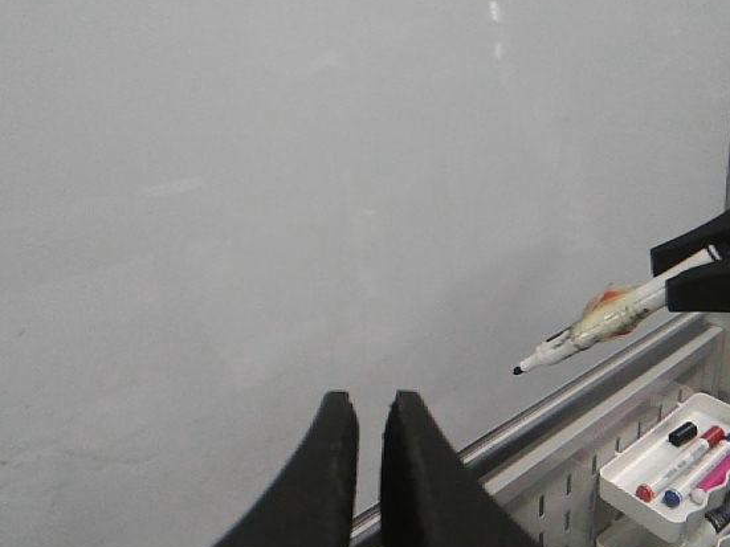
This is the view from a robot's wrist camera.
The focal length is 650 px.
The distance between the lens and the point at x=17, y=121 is 0.259 m.
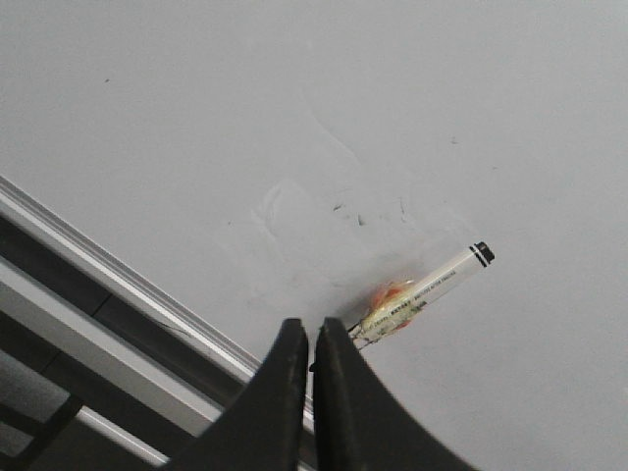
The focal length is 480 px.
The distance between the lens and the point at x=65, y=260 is 0.296 m.
